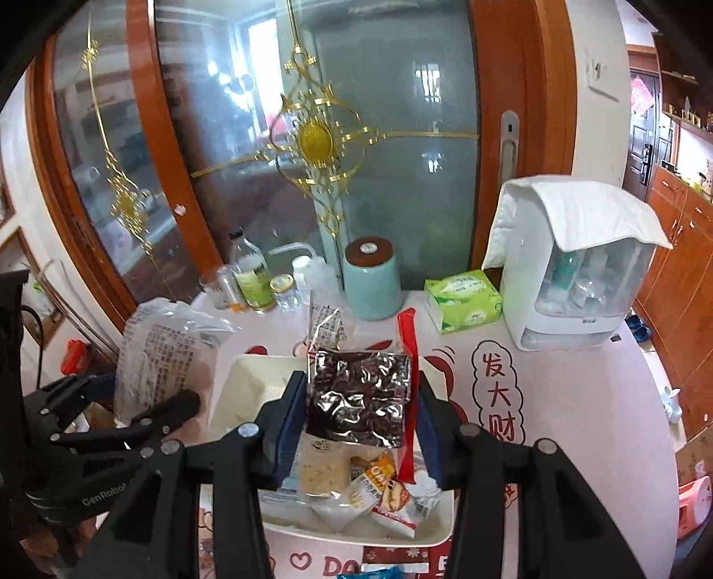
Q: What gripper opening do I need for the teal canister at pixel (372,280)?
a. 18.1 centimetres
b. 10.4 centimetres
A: b.
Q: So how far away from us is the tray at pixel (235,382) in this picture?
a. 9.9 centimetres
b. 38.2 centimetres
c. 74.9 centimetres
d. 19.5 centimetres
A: b.
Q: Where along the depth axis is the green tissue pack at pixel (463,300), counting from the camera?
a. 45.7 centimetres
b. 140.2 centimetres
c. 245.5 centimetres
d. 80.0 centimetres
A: a.
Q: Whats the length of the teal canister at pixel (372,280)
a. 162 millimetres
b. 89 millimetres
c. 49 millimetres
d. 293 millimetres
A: a.
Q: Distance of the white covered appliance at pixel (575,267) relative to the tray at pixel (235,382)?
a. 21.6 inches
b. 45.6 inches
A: a.
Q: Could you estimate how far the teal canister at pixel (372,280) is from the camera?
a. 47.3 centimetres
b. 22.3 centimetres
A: a.
